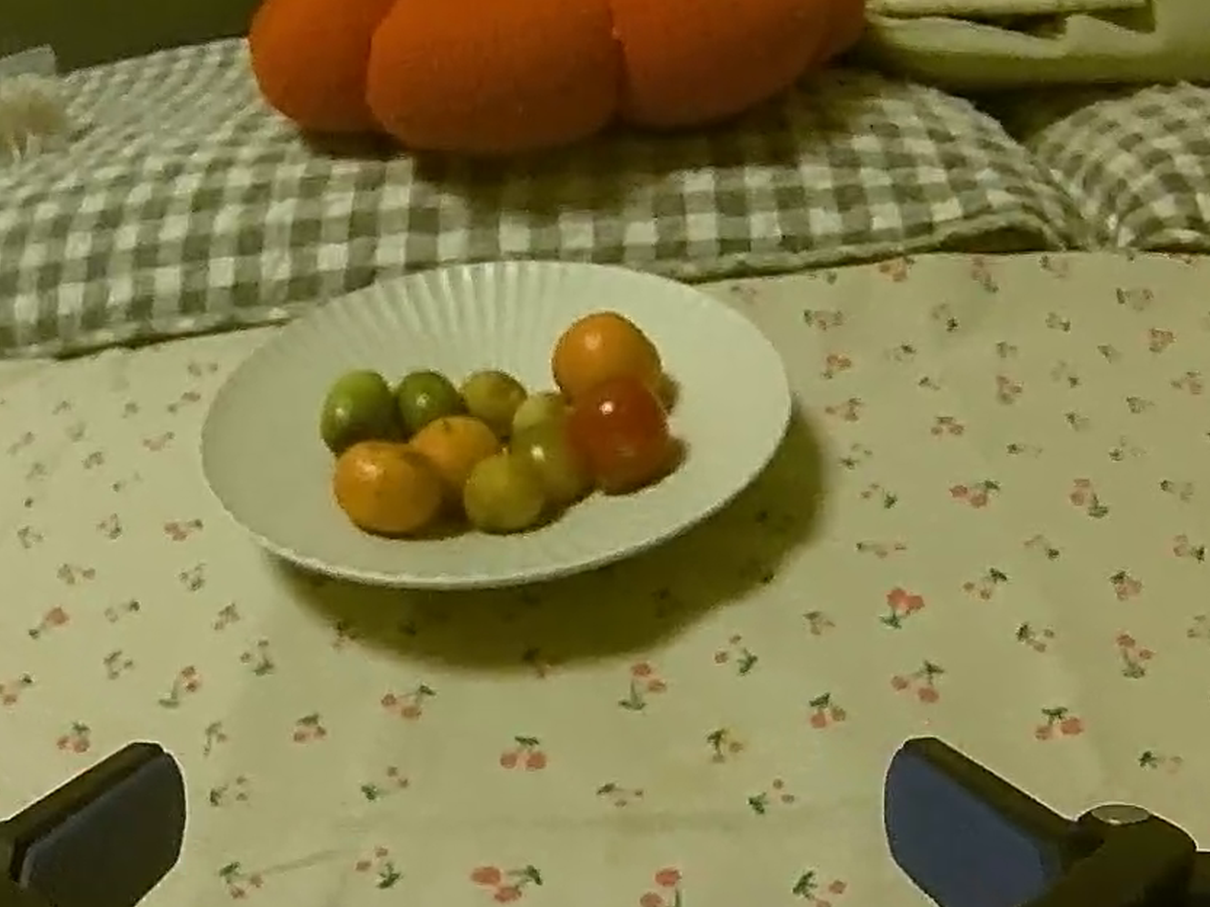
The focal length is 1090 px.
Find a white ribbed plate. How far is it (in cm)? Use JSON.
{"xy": [458, 321], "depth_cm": 45.8}
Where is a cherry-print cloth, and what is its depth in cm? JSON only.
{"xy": [1113, 525], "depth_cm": 33.9}
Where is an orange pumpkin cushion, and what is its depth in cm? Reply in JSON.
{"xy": [490, 32], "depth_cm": 48.8}
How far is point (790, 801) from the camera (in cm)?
27.2
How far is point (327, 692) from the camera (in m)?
0.331
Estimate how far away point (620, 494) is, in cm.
36.9
